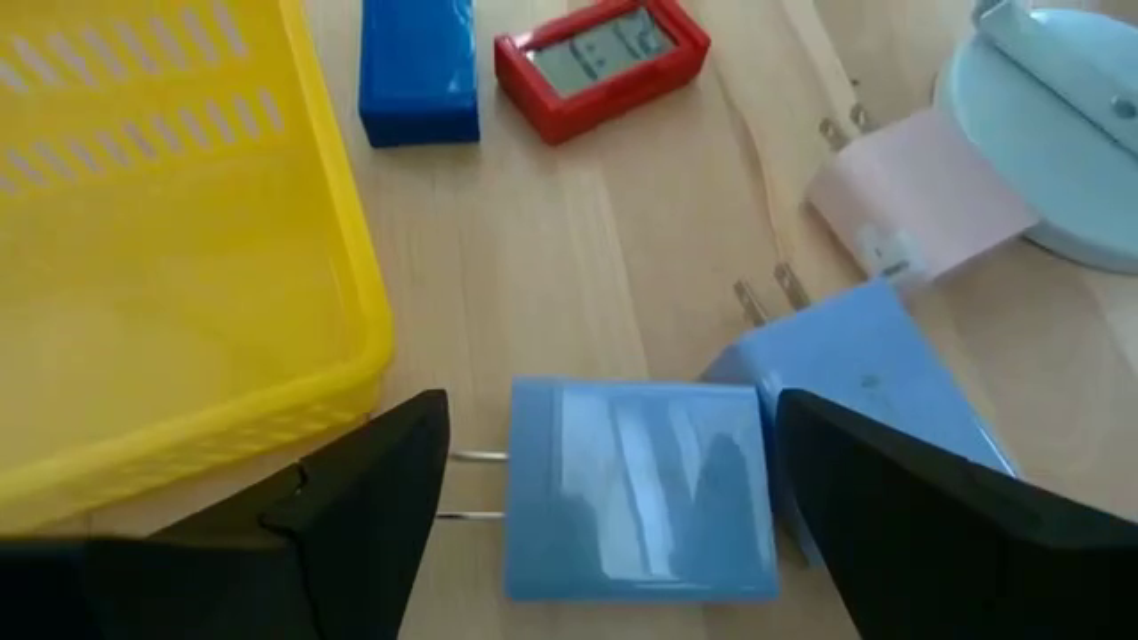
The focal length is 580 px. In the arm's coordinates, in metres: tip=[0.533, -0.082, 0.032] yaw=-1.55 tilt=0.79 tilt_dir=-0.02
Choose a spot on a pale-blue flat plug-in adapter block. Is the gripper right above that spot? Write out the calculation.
Pale-blue flat plug-in adapter block: pixel (642, 484)
Going straight down, the gripper lands at: (613, 435)
Error right in the picture: about 0.006 m
Error up in the picture: about -0.010 m
Picture right, in the arm's axes = (cos(yaw), sin(yaw)) = (cos(-1.55), sin(-1.55)) = (0.021, -1.000)
Picture up, in the arm's axes = (-sin(yaw), cos(yaw)) = (1.000, 0.021)
Move = error right * picture right + error up * picture up = 0.006 * (0.021, -1.000) + (-0.010) * (1.000, 0.021) = (-0.010, -0.006) m
New position = tip + move = (0.533, -0.082) + (-0.010, -0.006) = (0.523, -0.088) m
Distance to move = sqrt((-0.010)^2 + (-0.006)^2) = 0.012 m
Lined up (within 0.02 m)? 0.012 < 0.02, so yes
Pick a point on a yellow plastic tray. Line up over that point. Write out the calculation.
Yellow plastic tray: pixel (159, 232)
Going straight down, the gripper lands at: (613, 435)
Error right in the picture: about -0.126 m
Error up in the picture: about 0.062 m
Picture right, in the arm's axes = (cos(yaw), sin(yaw)) = (cos(-1.55), sin(-1.55)) = (0.021, -1.000)
Picture up, in the arm's axes = (-sin(yaw), cos(yaw)) = (1.000, 0.021)
Move = error right * picture right + error up * picture up = -0.126 * (0.021, -1.000) + 0.062 * (1.000, 0.021) = (0.059, 0.127) m
New position = tip + move = (0.533, -0.082) + (0.059, 0.127) = (0.592, 0.045) m
Distance to move = sqrt(0.059^2 + 0.127^2) = 0.140 m
Already lined up (within 0.02 m)? 0.140 >= 0.02, so no
